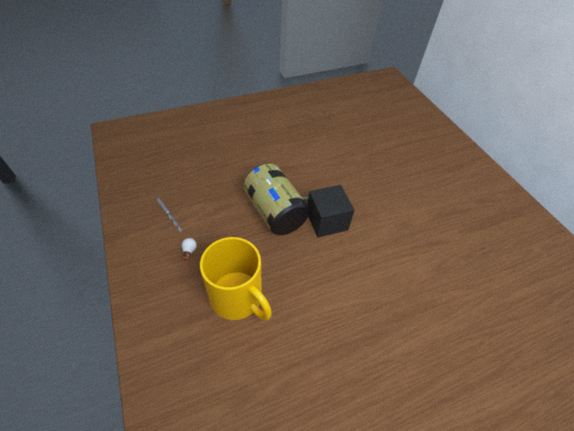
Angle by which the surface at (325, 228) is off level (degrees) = 90
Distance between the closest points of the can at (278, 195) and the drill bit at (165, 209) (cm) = 12.4
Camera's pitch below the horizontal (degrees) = 52
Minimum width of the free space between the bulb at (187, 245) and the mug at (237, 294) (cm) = 5.5
